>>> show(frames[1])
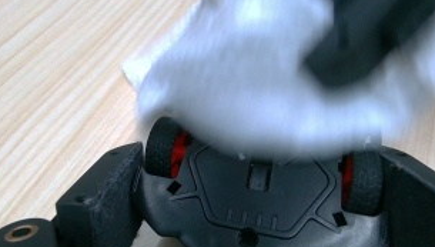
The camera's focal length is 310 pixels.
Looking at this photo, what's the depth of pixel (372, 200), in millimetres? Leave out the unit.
73

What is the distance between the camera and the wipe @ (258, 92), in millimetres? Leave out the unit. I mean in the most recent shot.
73

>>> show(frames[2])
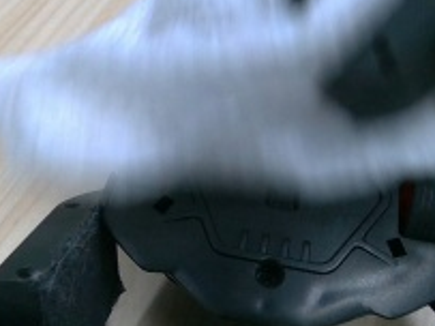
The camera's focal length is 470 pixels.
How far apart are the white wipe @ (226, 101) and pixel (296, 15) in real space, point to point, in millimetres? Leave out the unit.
17

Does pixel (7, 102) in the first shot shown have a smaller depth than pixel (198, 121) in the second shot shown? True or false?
False

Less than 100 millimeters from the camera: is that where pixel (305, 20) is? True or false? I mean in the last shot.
True

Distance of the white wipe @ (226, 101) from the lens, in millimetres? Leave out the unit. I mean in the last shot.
76

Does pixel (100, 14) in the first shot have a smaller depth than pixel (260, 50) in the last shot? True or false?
False

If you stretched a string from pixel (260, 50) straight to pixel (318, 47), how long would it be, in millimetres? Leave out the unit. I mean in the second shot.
8

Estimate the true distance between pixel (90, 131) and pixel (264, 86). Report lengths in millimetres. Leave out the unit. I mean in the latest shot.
32

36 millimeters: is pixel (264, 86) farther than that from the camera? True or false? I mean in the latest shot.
True

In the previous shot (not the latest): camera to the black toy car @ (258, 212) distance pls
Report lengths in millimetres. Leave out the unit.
74

